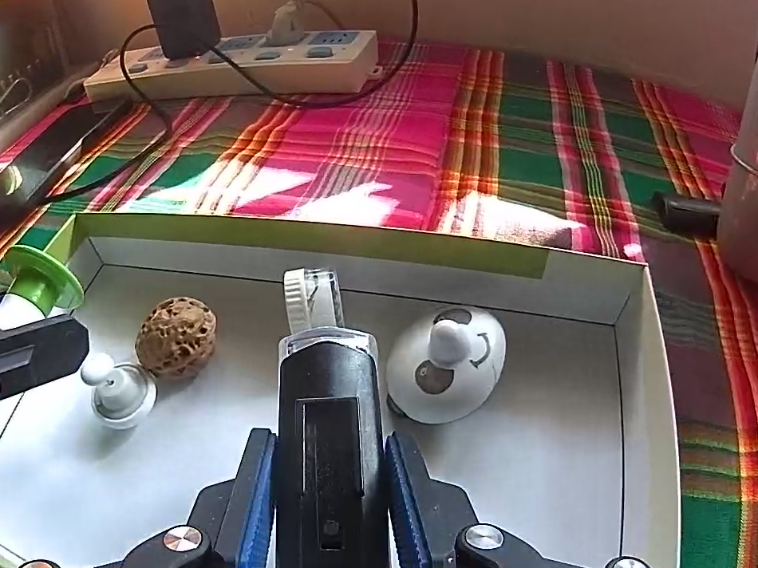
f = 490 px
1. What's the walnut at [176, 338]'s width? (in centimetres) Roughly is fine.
That'd be about 3 cm.
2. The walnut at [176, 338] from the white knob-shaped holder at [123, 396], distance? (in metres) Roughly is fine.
Around 0.03 m, point to point.
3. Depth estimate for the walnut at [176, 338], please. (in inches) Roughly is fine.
I'd say 6 in.
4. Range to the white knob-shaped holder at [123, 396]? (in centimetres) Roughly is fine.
16 cm.
